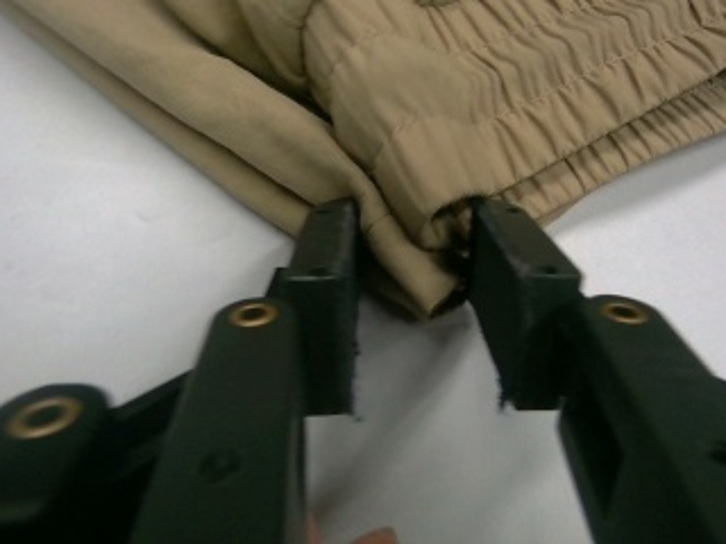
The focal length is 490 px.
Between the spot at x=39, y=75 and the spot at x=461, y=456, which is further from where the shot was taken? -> spot at x=39, y=75
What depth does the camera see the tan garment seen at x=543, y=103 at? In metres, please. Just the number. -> 0.118
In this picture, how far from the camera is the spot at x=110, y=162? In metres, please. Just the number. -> 0.116
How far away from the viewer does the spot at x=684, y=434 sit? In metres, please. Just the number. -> 0.050
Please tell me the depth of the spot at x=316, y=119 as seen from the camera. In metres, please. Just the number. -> 0.108
